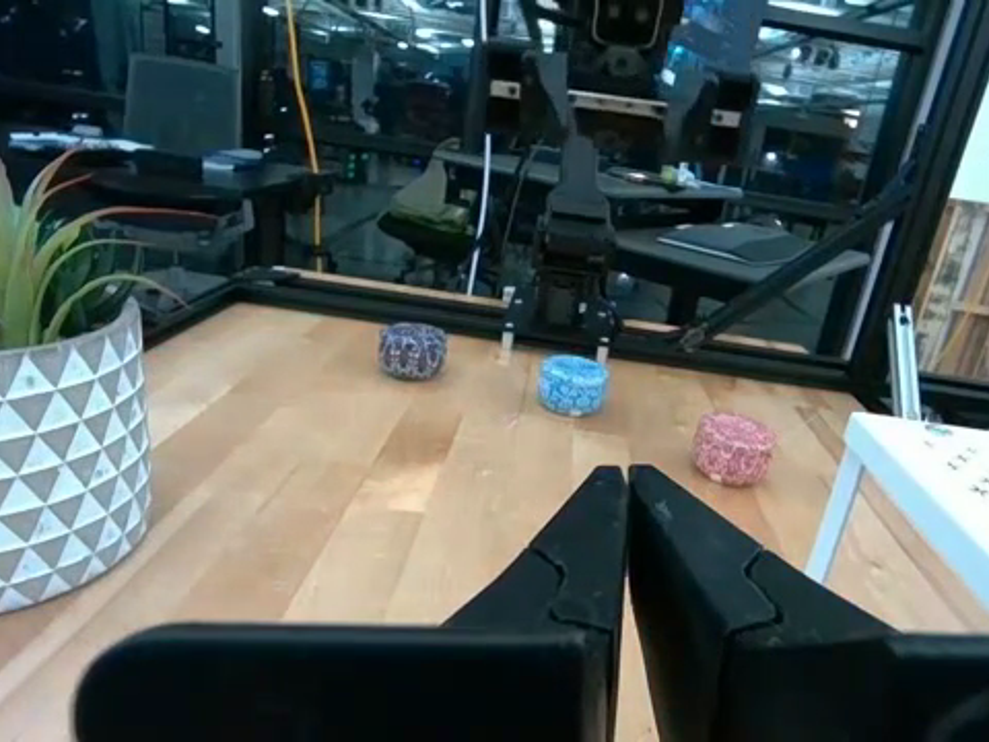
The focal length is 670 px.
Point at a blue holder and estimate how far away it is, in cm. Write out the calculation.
Location: (573, 378)
Endpoints: (540, 380), (605, 392)
Apparent size = sqrt((605 - 540)^2 + (392 - 380)^2) = 66 px
True size ≈ 5.9 cm
Depth = focal length * true size / apparent size = 670 * 5.9 / 66 = 59.9 cm
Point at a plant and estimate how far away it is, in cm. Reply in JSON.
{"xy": [9, 258], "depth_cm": 27.6}
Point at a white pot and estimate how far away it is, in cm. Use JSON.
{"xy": [19, 421], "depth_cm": 27.4}
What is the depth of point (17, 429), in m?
0.274
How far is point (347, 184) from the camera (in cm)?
335.3
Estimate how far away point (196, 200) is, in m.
1.996
